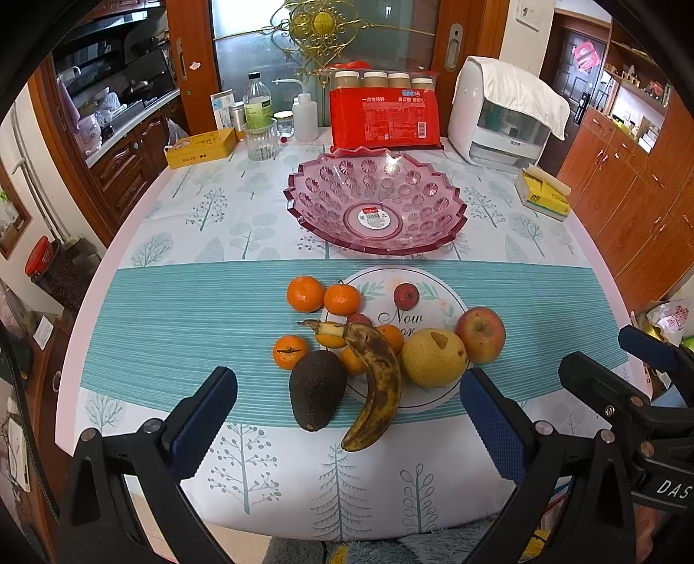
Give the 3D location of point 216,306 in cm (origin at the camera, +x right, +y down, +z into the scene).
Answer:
(-17.8, 1.7, 33.8)

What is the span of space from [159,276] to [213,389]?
0.38 meters

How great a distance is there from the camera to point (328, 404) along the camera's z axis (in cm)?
24.1

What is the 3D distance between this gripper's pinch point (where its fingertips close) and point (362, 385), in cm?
17.5

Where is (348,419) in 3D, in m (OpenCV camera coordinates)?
(0.004, 0.137, 0.268)

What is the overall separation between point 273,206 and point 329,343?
288mm

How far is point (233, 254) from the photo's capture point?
38.8 centimetres

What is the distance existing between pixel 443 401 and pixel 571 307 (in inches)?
12.72

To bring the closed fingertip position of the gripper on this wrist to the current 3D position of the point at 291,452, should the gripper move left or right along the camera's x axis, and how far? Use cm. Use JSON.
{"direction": "left", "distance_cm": 5.7}

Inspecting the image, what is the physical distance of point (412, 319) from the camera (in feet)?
1.11

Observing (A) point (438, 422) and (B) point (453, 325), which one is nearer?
(A) point (438, 422)

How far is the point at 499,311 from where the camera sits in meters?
0.35

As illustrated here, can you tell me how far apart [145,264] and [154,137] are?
1559 millimetres

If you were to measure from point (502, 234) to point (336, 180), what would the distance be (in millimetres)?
330

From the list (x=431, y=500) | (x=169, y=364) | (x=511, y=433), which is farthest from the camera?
(x=169, y=364)

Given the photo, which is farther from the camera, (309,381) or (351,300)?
(351,300)

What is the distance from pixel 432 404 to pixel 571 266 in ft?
1.45

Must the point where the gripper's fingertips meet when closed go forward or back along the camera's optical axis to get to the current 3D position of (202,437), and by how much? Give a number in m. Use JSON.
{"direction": "back", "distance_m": 0.055}

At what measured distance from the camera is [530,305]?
0.36 m

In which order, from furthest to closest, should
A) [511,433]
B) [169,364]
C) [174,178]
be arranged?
[174,178] > [169,364] > [511,433]

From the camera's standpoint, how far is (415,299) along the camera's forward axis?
0.33m

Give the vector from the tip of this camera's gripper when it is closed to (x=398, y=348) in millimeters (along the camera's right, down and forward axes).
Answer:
(58, 24, 152)

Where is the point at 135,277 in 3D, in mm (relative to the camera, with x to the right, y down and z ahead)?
(-367, -30, 359)

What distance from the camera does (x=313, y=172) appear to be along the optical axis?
423mm

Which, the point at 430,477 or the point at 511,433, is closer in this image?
the point at 511,433

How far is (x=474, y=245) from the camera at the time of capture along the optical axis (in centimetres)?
42.0

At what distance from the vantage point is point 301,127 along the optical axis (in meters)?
0.57
